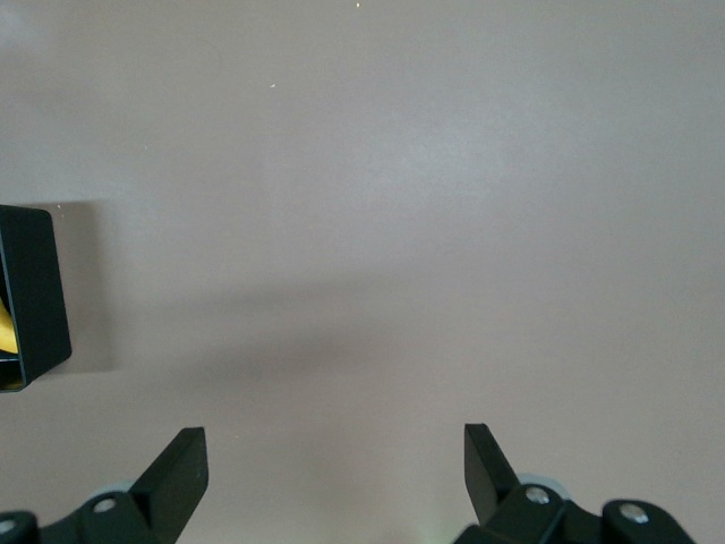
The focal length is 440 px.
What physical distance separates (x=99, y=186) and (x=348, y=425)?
1.642 ft

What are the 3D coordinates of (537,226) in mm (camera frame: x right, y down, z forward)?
(239, -66, 608)

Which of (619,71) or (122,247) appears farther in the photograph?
(122,247)

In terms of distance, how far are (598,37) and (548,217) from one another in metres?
0.240

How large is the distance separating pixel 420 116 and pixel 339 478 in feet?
1.798

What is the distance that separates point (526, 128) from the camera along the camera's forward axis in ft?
1.935

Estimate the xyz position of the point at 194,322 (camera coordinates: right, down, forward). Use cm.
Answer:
(-25.2, 7.2, 64.3)

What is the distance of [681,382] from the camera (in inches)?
24.97

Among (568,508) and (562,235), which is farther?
(562,235)

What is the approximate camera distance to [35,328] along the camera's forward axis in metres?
0.556

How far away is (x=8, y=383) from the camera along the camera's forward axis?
1.894 ft

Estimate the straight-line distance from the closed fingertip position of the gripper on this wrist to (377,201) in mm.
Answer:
475

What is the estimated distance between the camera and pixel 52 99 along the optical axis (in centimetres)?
60.1

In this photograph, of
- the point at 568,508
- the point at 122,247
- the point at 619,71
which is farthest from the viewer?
the point at 122,247

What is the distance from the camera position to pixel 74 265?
0.633m

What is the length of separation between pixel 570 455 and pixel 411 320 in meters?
0.319

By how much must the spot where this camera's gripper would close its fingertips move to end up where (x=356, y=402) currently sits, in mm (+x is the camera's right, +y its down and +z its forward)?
(-3, 133, 490)

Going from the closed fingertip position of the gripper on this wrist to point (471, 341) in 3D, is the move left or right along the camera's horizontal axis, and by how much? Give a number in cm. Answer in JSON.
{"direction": "right", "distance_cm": 16.5}

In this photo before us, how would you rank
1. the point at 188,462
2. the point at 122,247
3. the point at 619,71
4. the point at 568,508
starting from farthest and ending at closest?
1. the point at 122,247
2. the point at 619,71
3. the point at 188,462
4. the point at 568,508

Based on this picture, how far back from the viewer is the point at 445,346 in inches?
25.09

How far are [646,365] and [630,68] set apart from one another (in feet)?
1.356

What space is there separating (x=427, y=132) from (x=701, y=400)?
55.9 cm

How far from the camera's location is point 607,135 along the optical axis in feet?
1.928

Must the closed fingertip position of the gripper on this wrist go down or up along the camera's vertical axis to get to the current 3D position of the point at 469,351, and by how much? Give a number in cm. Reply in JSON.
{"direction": "down", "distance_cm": 5.4}

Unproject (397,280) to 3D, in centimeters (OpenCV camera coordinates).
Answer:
(4.5, 1.0, 62.5)

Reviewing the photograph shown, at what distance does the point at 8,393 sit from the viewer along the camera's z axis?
66.6 cm

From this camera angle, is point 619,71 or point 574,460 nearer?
point 619,71
